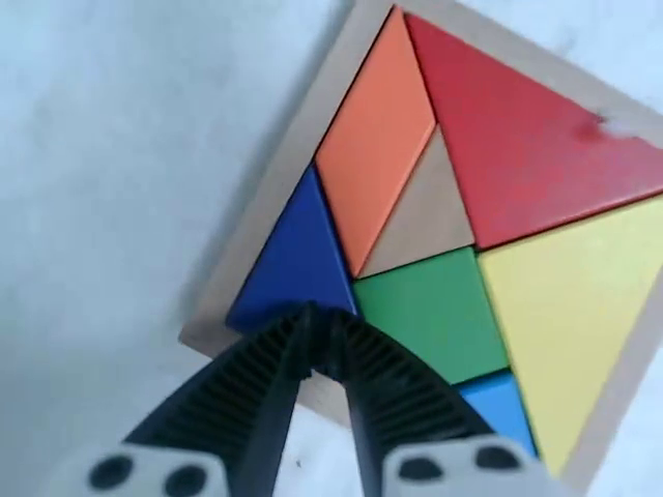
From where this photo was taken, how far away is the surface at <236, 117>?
5.0 inches or so.
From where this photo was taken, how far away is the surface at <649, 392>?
5.4 inches or so.
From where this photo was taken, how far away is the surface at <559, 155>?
4.9 inches or so.
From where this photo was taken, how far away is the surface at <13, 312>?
4.9 inches or so.
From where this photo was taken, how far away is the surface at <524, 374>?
5.0 inches or so.
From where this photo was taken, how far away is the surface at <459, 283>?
4.9 inches or so.
